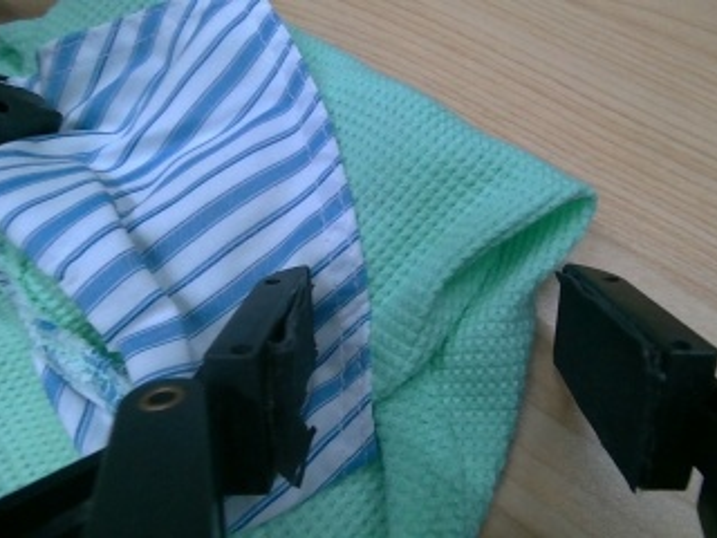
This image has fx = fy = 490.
point (229, 261) depth (from camera) ... 3.9 inches
viewer distance to point (245, 364) ... 2.5 inches
point (370, 175) depth estimate ... 4.0 inches
estimated depth of point (444, 368) ... 3.4 inches
point (66, 97) camera distance ... 5.1 inches
point (646, 254) range from camera ... 4.5 inches
